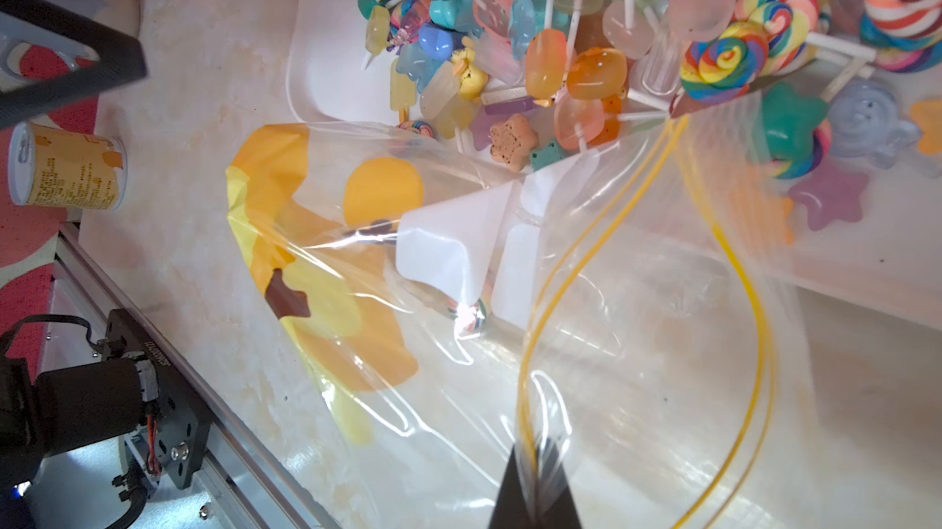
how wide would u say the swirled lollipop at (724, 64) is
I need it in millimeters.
18 millimeters
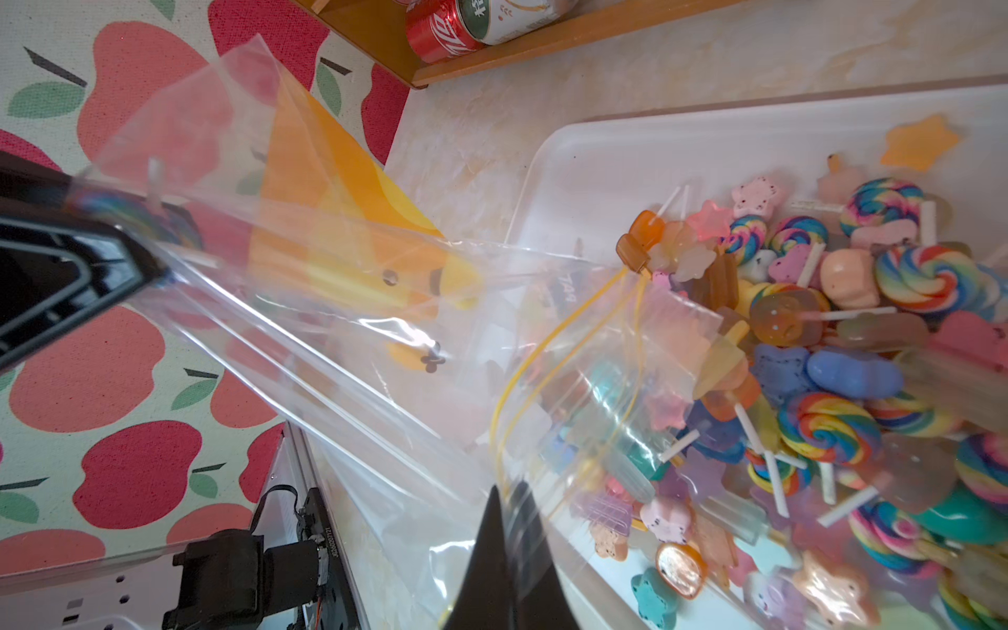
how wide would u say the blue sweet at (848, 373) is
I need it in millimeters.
15 millimeters
